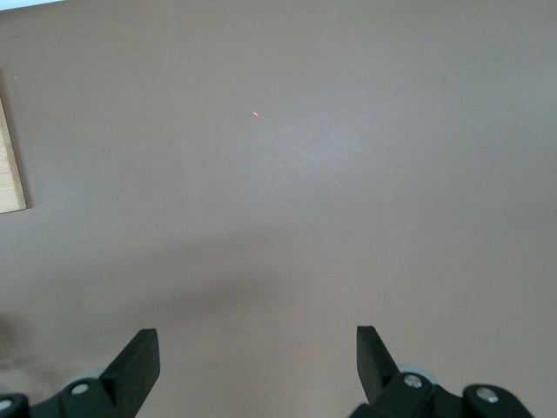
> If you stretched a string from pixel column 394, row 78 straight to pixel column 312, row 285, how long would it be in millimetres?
389 mm
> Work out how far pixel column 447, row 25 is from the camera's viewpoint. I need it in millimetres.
576 mm
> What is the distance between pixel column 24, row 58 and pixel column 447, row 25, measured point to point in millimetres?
721 mm
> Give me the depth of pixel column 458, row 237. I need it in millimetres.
603 mm
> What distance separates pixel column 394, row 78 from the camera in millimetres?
580 mm
